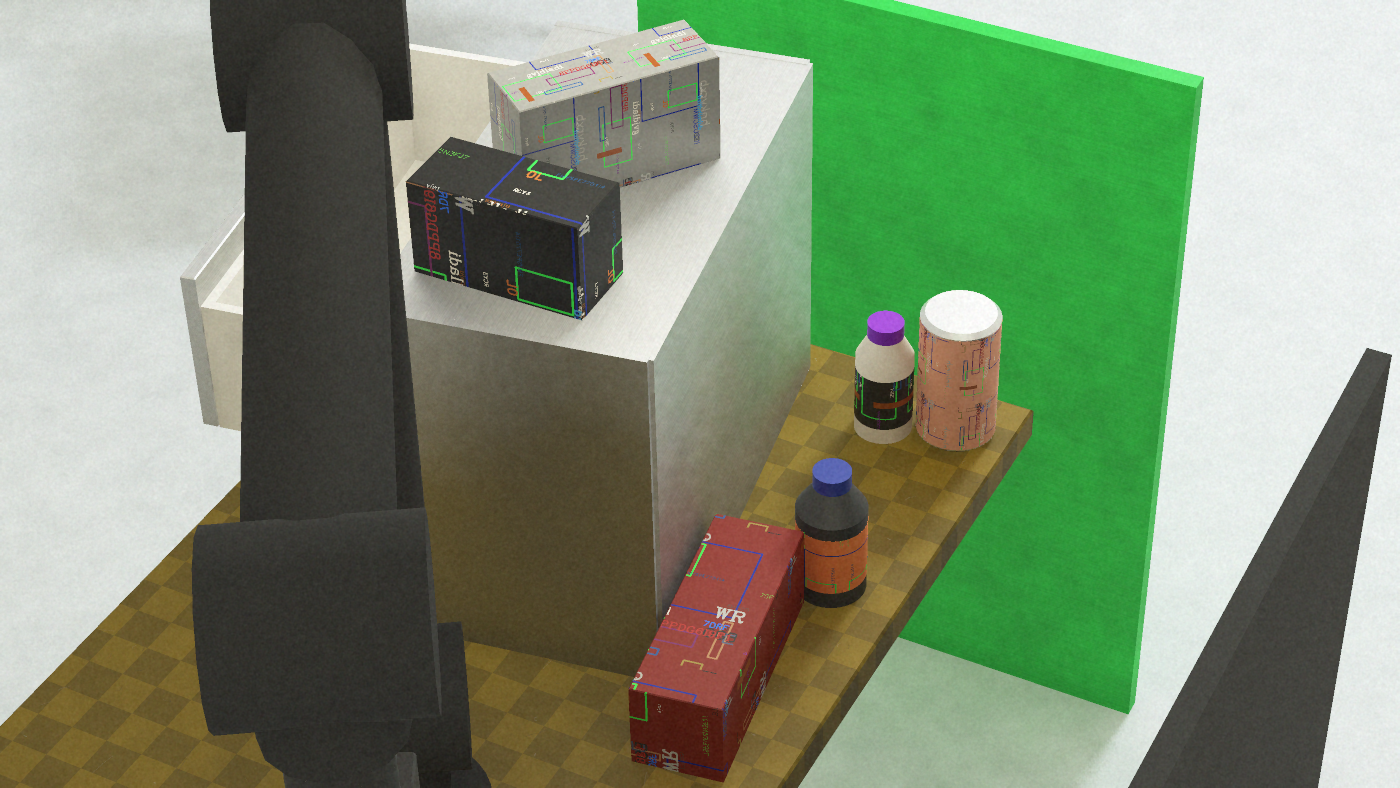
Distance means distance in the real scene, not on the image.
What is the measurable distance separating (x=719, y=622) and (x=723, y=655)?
0.035 metres

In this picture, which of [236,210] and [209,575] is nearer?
[209,575]

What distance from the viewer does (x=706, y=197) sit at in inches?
82.90

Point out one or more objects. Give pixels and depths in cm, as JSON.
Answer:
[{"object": "box", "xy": [516, 227], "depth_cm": 196.7}]

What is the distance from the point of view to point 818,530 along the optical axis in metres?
2.157

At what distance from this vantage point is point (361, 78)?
1614 mm

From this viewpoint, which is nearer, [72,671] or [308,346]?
[308,346]

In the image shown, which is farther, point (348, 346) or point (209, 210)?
point (209, 210)

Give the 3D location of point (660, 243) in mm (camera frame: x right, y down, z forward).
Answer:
(-28, -108, 2062)

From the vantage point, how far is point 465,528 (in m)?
2.107

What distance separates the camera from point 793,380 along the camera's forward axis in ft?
7.820

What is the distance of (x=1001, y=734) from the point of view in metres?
3.010

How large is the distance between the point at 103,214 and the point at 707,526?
181.0cm

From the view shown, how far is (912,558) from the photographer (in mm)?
2246

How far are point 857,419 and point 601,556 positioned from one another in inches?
13.99

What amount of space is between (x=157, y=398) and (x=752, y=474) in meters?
1.367

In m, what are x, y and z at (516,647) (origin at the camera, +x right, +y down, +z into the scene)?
(-0.139, 0.192, 2.169)

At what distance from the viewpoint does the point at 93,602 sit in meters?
3.192
